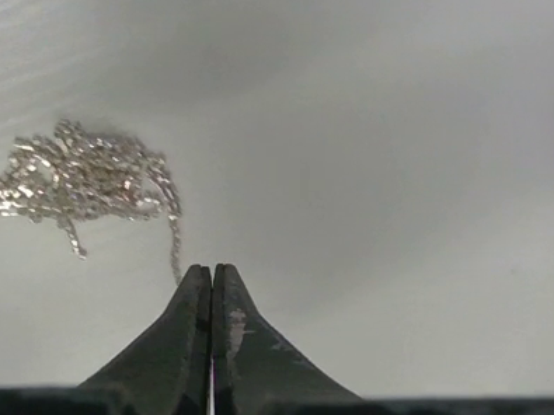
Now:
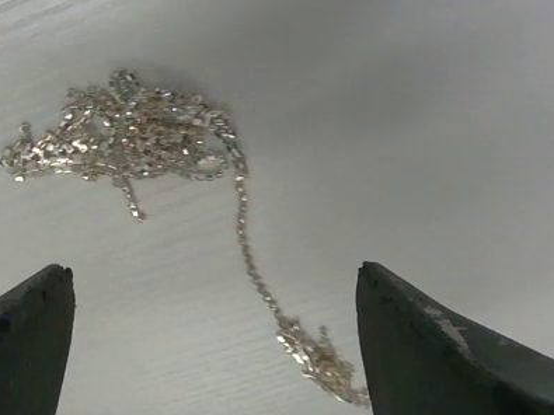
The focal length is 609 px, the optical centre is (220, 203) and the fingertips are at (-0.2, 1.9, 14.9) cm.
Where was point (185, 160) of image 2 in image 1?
[125, 203]
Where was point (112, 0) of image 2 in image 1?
[58, 59]
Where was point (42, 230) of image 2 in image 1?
out of view
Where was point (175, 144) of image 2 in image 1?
[116, 189]
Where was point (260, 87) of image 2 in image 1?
[191, 137]
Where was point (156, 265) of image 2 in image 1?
[97, 298]
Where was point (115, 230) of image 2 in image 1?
[58, 267]
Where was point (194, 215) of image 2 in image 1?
[132, 251]
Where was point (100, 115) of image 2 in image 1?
[45, 163]
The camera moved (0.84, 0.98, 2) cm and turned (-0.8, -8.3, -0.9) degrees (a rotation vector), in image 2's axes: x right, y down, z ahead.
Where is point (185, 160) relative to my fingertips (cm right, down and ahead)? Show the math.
Match in image 1: (125, 203)
Lens distortion: small
With the camera's turn undone = (125, 203) rotated by (0.8, 8.3, 0.9) degrees = (214, 194)
Shift in y = 194 - 160 = 34 px
Pixels from centre = 194 - 203 = -9 px
Depth = (focal length * move down - pixels from centre * move ahead) / shift = (609 * 0.98 - (-9) * 2) / 34 = (596.82 - (-18)) / 34 = 614.82 / 34 = 18.1 cm
Right of the camera = (x - centre x) * depth / focal length = (185 - 220) * 18.1 / 609 = -1.0 cm
Down from the camera = (y - centre y) * depth / focal length = (160 - 203) * 18.1 / 609 = -1.3 cm
Offset = (right, down, depth) - fingertips = (-1.0, -1.3, 18.1) - (-0.2, 1.9, 14.9) = (-0.8, -3.2, 3.2) cm
Between the fingers? no
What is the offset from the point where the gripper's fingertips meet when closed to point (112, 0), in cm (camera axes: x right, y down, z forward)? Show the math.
Match in image 1: (58, 59)
Lens distortion: small
With the camera's turn undone = (58, 59) rotated by (0.8, 8.3, 0.9) degrees = (151, 52)
Shift in y = 52 - 0 = 52 px
Pixels from centre = 52 - 203 = -151 px
Depth = (focal length * move down - pixels from centre * move ahead) / shift = (609 * 0.98 - (-151) * 2) / 52 = (596.82 - (-302)) / 52 = 898.82 / 52 = 17.3 cm
Right of the camera = (x - centre x) * depth / focal length = (112 - 220) * 17.3 / 609 = -3.1 cm
Down from the camera = (y - centre y) * depth / focal length = (0 - 203) * 17.3 / 609 = -5.8 cm
Offset = (right, down, depth) - fingertips = (-3.1, -5.8, 17.3) - (-0.2, 1.9, 14.9) = (-2.9, -7.7, 2.4) cm
Between the fingers? no
